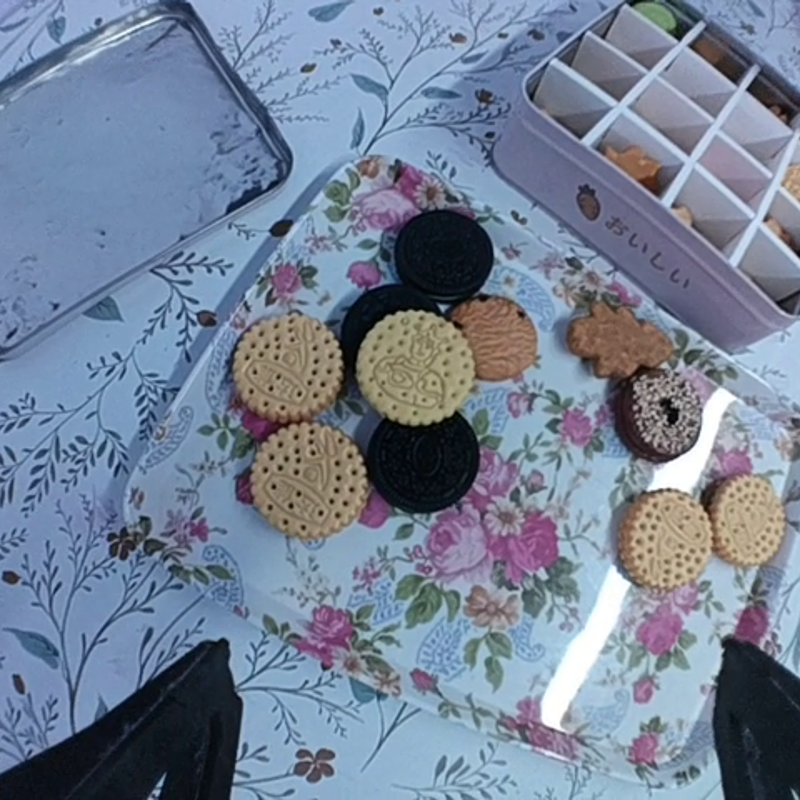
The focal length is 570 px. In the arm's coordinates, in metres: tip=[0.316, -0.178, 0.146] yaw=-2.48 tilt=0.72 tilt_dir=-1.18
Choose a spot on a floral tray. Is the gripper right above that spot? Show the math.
Floral tray: pixel (490, 609)
Going straight down, the gripper lands at: (402, 596)
Error right in the picture ~ 0.038 m
Error up in the picture ~ -0.007 m
Picture right, in the arm's axes = (cos(yaw), sin(yaw)) = (cos(-2.48), sin(-2.48)) = (-0.789, -0.614)
Picture up, in the arm's axes = (-sin(yaw), cos(yaw)) = (0.614, -0.789)
Move = error right * picture right + error up * picture up = 0.038 * (-0.789, -0.614) + (-0.007) * (0.614, -0.789) = (-0.034, -0.018) m
Goal = tip + move = (0.316, -0.178) + (-0.034, -0.018) = (0.282, -0.196) m
Length of the move = sqrt((-0.034)**2 + (-0.018)**2) = 0.038 m
Lined up (within 0.02 m)? 0.038 >= 0.02, so no
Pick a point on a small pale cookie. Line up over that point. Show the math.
Small pale cookie: pixel (499, 329)
Going straight down, the gripper lands at: (402, 596)
Error right in the picture ~ 0.041 m
Error up in the picture ~ 0.118 m
Picture right, in the arm's axes = (cos(yaw), sin(yaw)) = (cos(-2.48), sin(-2.48)) = (-0.789, -0.614)
Picture up, in the arm's axes = (-sin(yaw), cos(yaw)) = (0.614, -0.789)
Move = error right * picture right + error up * picture up = 0.041 * (-0.789, -0.614) + 0.118 * (0.614, -0.789) = (0.040, -0.118) m
Goal = tip + move = (0.316, -0.178) + (0.040, -0.118) = (0.356, -0.296) m
Length of the move = sqrt(0.040**2 + (-0.118)**2) = 0.125 m
Lined up before the move (within 0.02 m)? 0.125 >= 0.02, so no
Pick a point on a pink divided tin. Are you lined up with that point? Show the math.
Pink divided tin: pixel (684, 95)
Going straight down, the gripper lands at: (402, 596)
Error right in the picture ~ 0.139 m
Error up in the picture ~ 0.252 m
Picture right, in the arm's axes = (cos(yaw), sin(yaw)) = (cos(-2.48), sin(-2.48)) = (-0.789, -0.614)
Picture up, in the arm's axes = (-sin(yaw), cos(yaw)) = (0.614, -0.789)
Move = error right * picture right + error up * picture up = 0.139 * (-0.789, -0.614) + 0.252 * (0.614, -0.789) = (0.045, -0.284) m
Goal = tip + move = (0.316, -0.178) + (0.045, -0.284) = (0.361, -0.462) m
Length of the move = sqrt(0.045**2 + (-0.284)**2) = 0.288 m
Lined up (within 0.02 m)? 0.288 >= 0.02, so no
